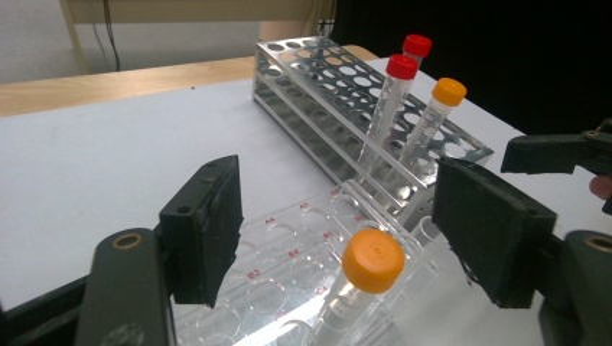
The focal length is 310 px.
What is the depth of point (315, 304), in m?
0.148
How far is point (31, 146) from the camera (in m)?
0.274
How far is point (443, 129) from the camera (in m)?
0.283
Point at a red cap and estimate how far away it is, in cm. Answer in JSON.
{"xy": [401, 67], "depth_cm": 21.7}
